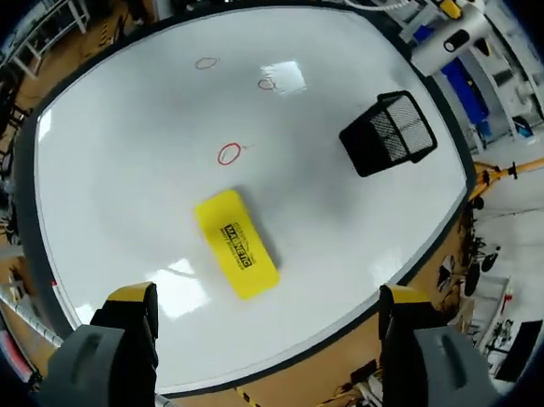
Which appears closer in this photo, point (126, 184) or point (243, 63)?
point (126, 184)

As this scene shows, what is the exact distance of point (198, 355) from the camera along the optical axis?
18.6cm

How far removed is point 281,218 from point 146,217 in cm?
16.0

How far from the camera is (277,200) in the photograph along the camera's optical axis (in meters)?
0.23

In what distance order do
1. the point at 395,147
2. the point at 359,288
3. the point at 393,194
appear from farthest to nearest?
the point at 393,194 → the point at 359,288 → the point at 395,147

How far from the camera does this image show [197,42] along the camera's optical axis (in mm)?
230

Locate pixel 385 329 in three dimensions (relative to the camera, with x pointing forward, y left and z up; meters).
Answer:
(0.063, -0.050, -0.056)

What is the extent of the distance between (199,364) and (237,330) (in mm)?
84

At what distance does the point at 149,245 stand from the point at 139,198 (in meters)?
0.06

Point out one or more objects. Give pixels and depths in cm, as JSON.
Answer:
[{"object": "eraser", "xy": [236, 256], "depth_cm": 18.7}]

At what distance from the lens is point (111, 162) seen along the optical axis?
19.0cm

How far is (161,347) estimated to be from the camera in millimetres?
177

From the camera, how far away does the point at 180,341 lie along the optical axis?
0.18 metres

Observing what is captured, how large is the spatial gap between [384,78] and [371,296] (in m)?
0.41

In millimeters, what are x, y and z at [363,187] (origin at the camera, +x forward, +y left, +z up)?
(251, -126, 22)

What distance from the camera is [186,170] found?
0.689ft

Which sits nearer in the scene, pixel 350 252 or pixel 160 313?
pixel 160 313

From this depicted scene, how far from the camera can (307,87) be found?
25.4 centimetres
